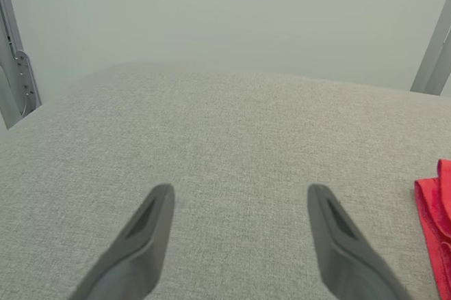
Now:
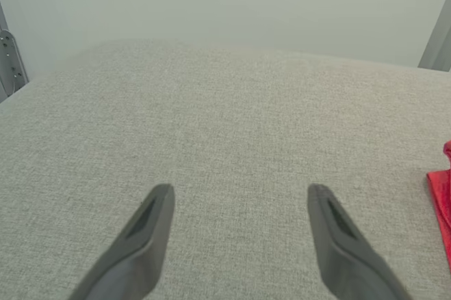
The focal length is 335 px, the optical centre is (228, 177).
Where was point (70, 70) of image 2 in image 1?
[88, 89]
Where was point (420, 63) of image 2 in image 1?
[412, 86]
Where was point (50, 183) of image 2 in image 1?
[76, 188]
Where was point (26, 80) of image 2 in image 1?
[39, 98]
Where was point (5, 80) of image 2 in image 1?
[18, 97]
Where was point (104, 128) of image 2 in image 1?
[122, 141]
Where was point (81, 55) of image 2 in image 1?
[97, 76]
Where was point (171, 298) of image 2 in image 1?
[184, 286]
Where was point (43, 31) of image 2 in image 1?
[56, 52]
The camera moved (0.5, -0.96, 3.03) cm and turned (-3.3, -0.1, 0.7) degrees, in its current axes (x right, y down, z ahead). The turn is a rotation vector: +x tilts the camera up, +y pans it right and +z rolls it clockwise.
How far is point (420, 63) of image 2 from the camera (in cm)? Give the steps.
Match in image 1: (412, 86)
Lens distortion: small
With the camera's turn undone = (412, 86) rotated by (3.3, 0.1, -0.7) degrees = (415, 63)
Disparity in x = 415 - 420 = -5 px, too small to triangulate
Depth by eye ~ 72.7 cm
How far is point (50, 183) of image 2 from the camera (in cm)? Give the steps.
Match in image 1: (76, 188)
Lens distortion: small
With the camera's turn undone = (76, 188) rotated by (3.3, 0.1, -0.7) degrees = (77, 171)
Disparity in x = 77 - 50 = 27 px
Pixels from centre = 77 - 228 = -151 px
Depth = (focal length * move right - pixels from centre * move ahead) / disparity = (335 * 0.5 - (-151) * 3.03) / 27 = (167.5 - (-457.53)) / 27 = 625.03 / 27 = 23.1 cm
